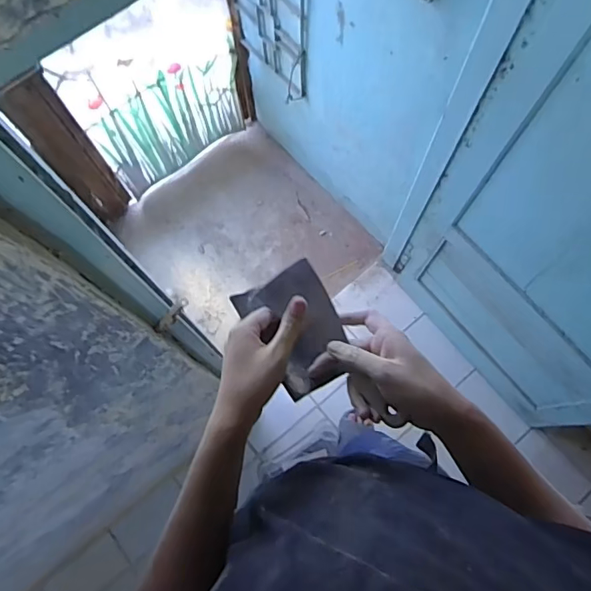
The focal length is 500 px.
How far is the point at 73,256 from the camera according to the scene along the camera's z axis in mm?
483

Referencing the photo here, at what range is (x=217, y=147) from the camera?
2.554 metres

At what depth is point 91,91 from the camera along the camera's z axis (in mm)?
1824

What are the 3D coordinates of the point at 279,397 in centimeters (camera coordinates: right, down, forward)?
(-6.3, 39.1, 191.0)

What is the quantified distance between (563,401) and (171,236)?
182.3 cm

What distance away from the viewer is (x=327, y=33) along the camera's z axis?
1600 millimetres

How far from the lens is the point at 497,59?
961 mm

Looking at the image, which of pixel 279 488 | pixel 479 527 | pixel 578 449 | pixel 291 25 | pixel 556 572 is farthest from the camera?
pixel 578 449

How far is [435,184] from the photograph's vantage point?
4.662 ft

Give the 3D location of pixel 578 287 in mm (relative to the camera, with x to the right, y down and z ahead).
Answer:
(683, -20, 1198)

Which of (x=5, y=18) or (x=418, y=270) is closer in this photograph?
(x=5, y=18)

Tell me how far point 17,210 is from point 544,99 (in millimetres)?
915

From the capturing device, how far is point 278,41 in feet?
6.141

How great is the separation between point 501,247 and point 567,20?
2.177 ft

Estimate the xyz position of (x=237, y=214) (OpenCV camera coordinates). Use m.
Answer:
(-0.293, -0.407, 2.493)

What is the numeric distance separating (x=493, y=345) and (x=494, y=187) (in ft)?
2.362

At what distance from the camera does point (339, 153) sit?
2.111 meters

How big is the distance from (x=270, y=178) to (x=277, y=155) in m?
0.128

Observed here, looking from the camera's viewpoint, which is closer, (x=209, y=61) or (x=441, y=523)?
(x=441, y=523)

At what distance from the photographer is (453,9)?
1139mm

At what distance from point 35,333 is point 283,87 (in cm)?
184.5

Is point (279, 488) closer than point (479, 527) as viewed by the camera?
No

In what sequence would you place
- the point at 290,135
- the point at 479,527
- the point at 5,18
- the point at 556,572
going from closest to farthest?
the point at 5,18 → the point at 556,572 → the point at 479,527 → the point at 290,135
